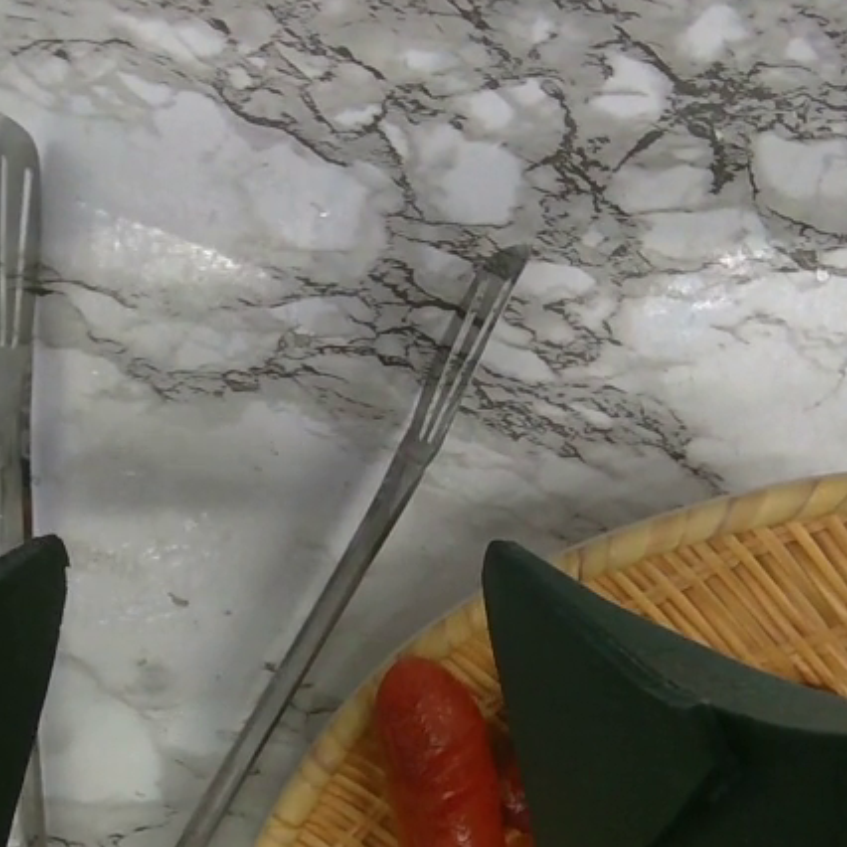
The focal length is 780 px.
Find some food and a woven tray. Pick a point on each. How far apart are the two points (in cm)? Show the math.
Food: at (428, 722), depth ≈ 18.3 cm
Woven tray: at (804, 579), depth ≈ 19.4 cm
Gap across the image ≈ 10.2 cm
Depth gap = 19.4 - 18.3 = 1.1 cm
Total distance = √(gap across the image² + depth gap²) = √(10.2² + 1.1²) = 10.3 cm
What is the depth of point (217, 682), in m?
0.230
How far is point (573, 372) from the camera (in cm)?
21.2
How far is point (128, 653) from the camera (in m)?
0.228
